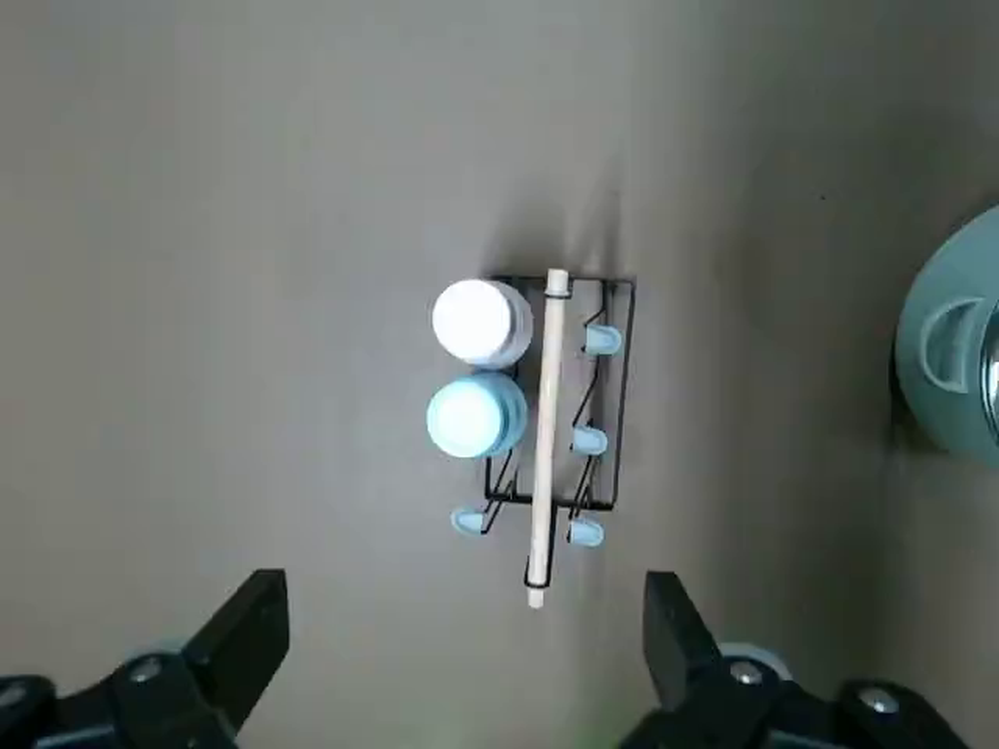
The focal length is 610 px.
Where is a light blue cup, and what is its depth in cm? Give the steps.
Location: (476, 414)
Endpoints: (476, 373), (476, 457)
Size in the image = 457 − 373 = 84 px
Actual size ≈ 6.3 cm
Distance = focal length × actual size ÷ size in the image = 610 × 6.3 ÷ 84 = 45.8 cm
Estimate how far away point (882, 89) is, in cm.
51.7
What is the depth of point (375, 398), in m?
0.621
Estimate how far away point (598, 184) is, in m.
0.558
